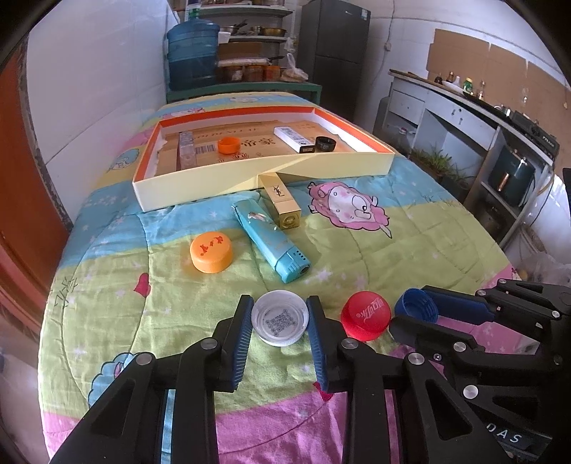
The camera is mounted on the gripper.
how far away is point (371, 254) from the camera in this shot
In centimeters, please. ~16cm.
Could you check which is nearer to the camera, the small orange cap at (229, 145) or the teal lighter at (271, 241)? The teal lighter.
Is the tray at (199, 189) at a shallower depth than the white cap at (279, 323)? No.
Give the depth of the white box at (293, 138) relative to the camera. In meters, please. ~0.28m.
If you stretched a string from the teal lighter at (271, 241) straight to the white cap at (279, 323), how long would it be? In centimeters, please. ~6cm.
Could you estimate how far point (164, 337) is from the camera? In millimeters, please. ~107mm.
